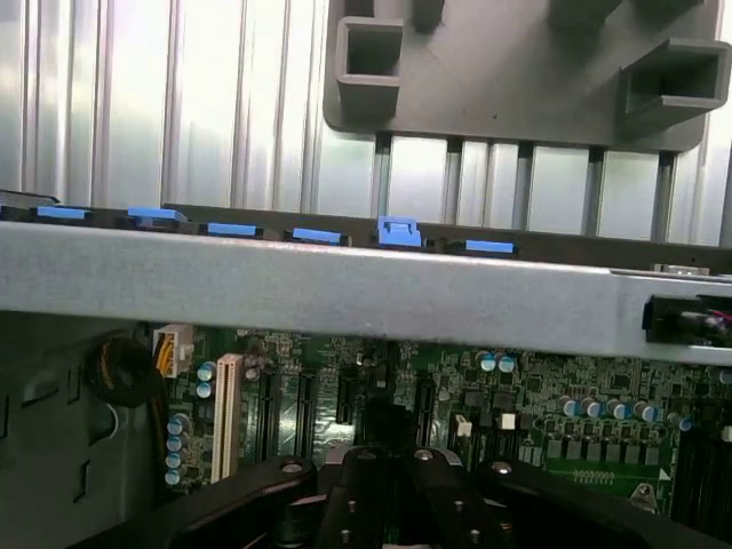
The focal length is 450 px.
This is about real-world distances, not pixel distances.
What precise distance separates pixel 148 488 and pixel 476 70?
284 mm

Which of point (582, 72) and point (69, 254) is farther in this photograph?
point (582, 72)

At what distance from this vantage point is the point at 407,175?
0.251 m

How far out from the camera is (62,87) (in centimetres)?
24.9

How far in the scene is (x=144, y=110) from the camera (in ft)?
0.820

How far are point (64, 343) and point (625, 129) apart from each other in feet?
0.936

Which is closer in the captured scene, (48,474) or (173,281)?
(173,281)

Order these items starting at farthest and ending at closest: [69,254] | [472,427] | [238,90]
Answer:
[238,90] > [472,427] > [69,254]

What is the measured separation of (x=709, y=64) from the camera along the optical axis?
209 millimetres

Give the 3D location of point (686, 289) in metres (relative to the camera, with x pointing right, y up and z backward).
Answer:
(0.062, -0.002, -0.086)

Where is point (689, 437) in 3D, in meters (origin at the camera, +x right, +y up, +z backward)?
(0.172, -0.084, -0.237)

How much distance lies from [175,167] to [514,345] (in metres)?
0.227

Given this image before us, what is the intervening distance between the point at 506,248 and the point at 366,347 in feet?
0.466

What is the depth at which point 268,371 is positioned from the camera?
23.0cm

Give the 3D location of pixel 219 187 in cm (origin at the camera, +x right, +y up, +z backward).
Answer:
(-8.2, 5.2, -25.2)

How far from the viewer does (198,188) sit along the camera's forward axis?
9.92 inches

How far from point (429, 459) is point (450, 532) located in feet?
0.111

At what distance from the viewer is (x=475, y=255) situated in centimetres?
10.5

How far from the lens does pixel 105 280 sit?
8.5 cm

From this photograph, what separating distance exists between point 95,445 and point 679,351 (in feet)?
0.697

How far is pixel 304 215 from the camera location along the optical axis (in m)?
0.239

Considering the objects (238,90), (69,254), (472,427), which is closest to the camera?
(69,254)

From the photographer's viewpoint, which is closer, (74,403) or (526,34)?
(74,403)
